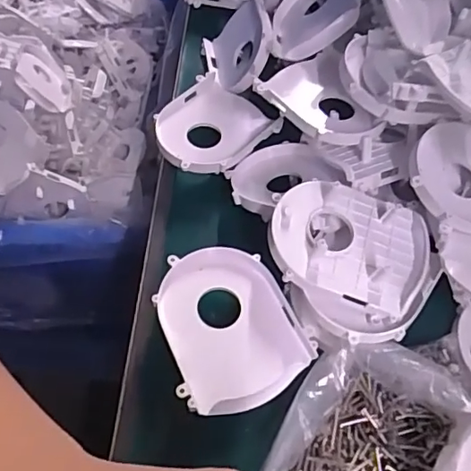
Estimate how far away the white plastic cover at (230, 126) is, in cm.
36.3
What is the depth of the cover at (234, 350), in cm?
28.1
